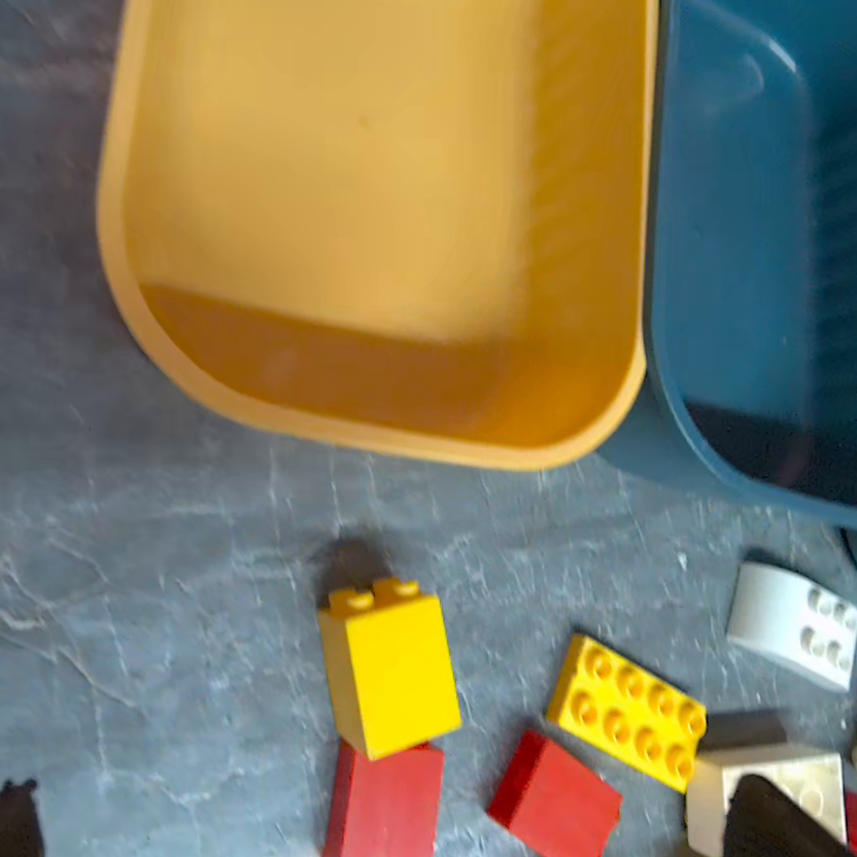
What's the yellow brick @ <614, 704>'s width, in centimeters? 3.2 cm
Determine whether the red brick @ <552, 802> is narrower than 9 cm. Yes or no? Yes
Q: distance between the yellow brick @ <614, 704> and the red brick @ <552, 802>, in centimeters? 4.3 cm
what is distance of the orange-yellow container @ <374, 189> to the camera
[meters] 0.260 m
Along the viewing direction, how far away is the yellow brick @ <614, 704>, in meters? 0.264 m
